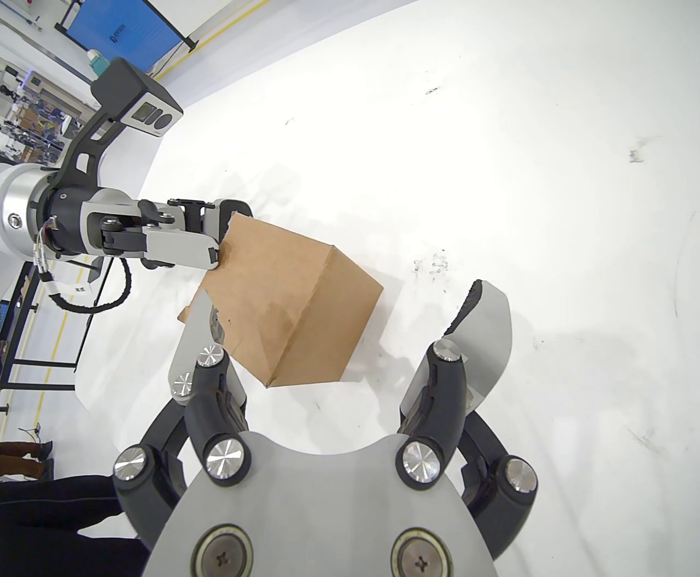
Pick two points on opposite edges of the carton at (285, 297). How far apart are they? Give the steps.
True size ≈ 7.4 cm
Edge pixels: (248, 371), (315, 240)
Size in the image = √((315 − 248)² + (371 − 240)²) = 147 px
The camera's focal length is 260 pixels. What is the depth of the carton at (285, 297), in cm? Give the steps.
Distance from the camera = focal length × true size / size in the image = 260 × 7.4 / 147 = 13.1 cm
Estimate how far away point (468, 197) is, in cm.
18.3
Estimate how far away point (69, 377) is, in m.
1.727
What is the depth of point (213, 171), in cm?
38.6
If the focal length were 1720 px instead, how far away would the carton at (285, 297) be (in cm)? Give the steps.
Distance from the camera = focal length × true size / size in the image = 1720 × 7.4 / 147 = 86.6 cm
